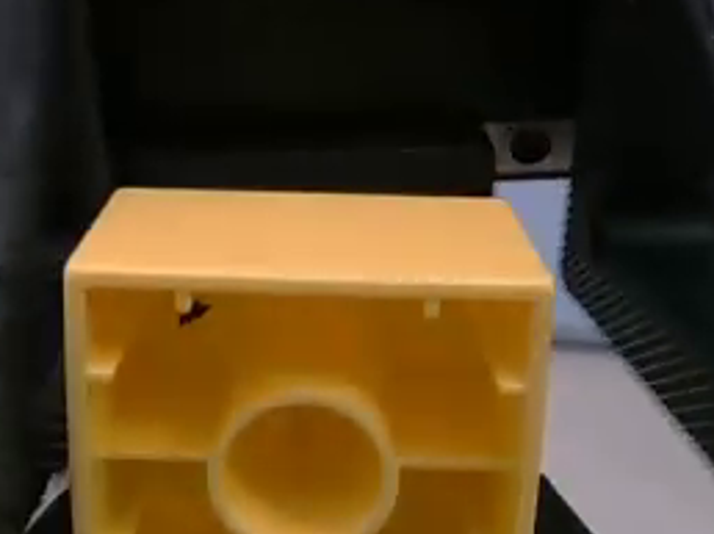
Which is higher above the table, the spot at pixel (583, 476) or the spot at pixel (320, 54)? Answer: The spot at pixel (320, 54) is higher.
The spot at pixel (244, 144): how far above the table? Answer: Its height is 0.263 m.
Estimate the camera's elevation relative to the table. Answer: The camera is at 0.328 m.
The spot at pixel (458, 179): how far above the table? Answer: It's 0.260 m up.
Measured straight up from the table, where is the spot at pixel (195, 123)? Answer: Its height is 0.266 m.
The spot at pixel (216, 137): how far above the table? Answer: Its height is 0.264 m.
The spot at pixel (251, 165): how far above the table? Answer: Its height is 0.262 m.
